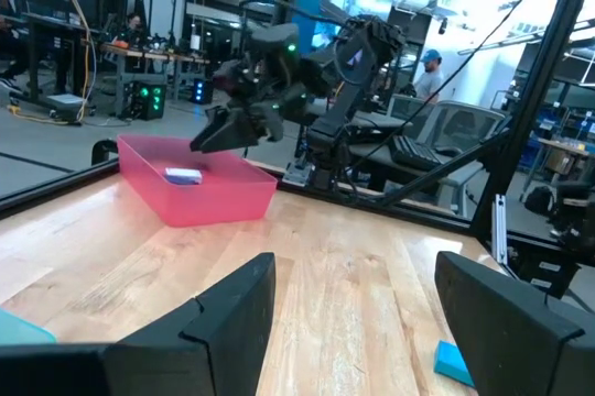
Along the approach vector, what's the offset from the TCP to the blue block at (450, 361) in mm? about 182 mm
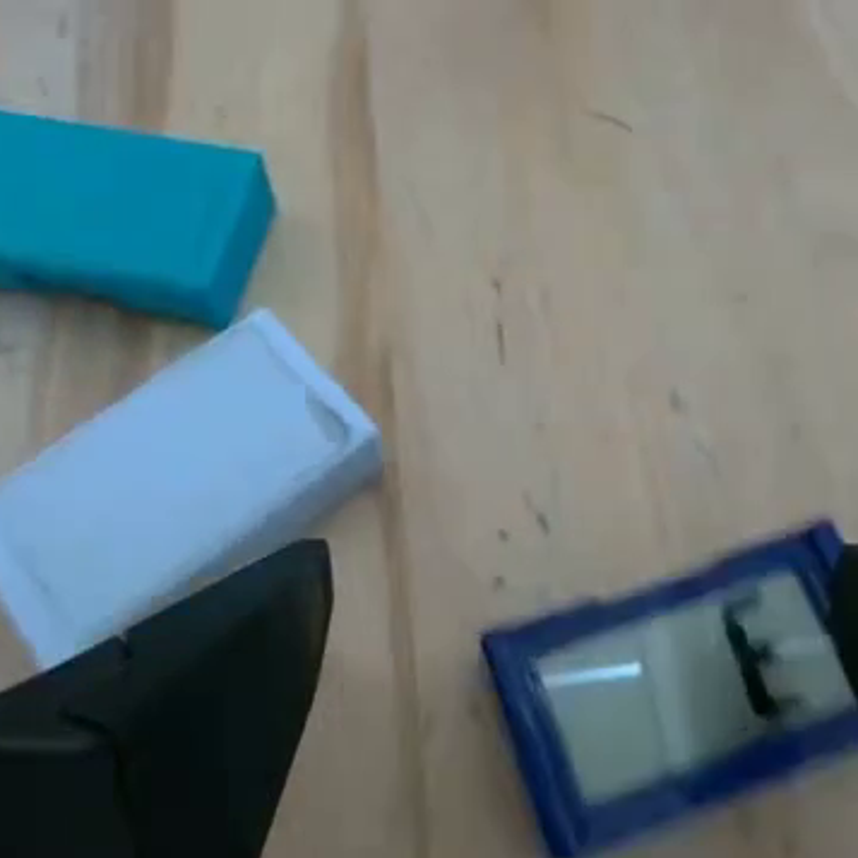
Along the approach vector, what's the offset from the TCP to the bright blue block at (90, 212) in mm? about 55 mm
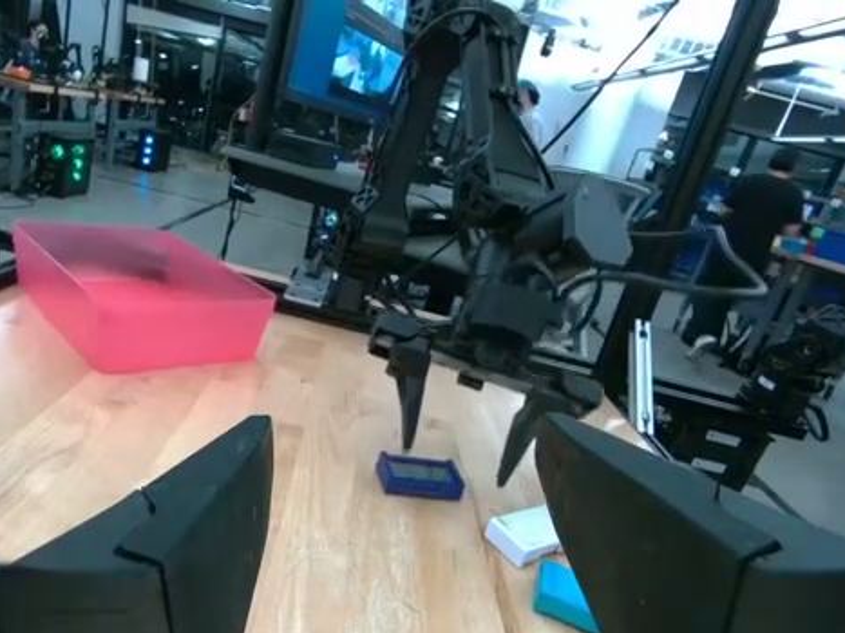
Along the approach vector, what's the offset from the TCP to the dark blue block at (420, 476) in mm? about 282 mm
